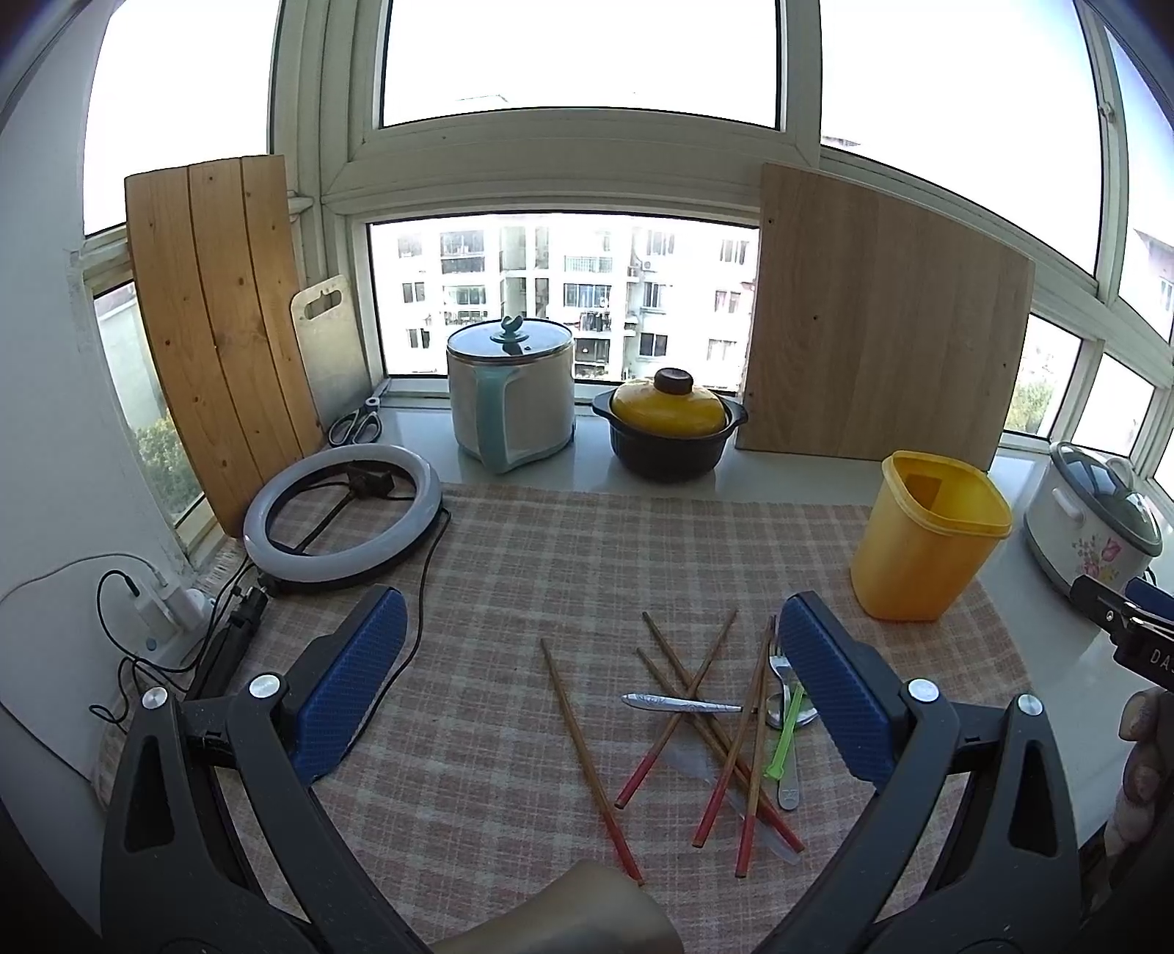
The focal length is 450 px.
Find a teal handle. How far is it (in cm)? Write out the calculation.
Position in the image: (491, 379)
Edge pixels: (490, 471), (496, 367)
Apparent size = √((496 - 490)² + (471 - 367)²) = 104 px
Real size ≈ 12.3 cm
Depth = focal length × real size / apparent size = 450 × 12.3 / 104 = 53.2 cm
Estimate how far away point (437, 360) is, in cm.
75.1
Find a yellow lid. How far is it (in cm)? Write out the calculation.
Position in the image: (666, 405)
Edge pixels: (611, 402), (721, 402)
Apparent size = 721 - 611 = 110 px
Real size ≈ 14.2 cm
Depth = focal length × real size / apparent size = 450 × 14.2 / 110 = 58.1 cm
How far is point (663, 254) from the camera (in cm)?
62.9
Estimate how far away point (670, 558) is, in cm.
45.1
